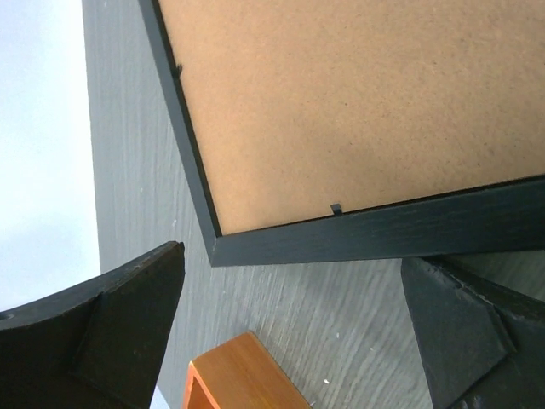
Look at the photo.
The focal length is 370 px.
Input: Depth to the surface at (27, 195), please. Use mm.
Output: about 506 mm
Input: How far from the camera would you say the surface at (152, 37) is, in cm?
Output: about 28.0 cm
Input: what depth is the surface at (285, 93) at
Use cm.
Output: about 18.7 cm
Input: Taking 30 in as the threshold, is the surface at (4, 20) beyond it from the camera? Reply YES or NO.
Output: NO
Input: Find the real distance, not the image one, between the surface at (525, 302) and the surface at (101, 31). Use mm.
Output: about 412 mm
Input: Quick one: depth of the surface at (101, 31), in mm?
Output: about 369 mm
